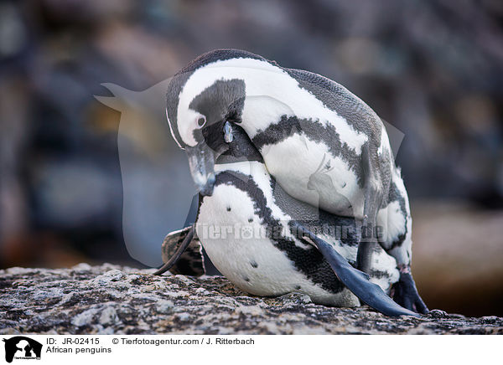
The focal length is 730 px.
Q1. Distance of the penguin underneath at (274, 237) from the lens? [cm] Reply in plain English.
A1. The camera sees the penguin underneath at (274, 237) at a depth of 83.1cm.

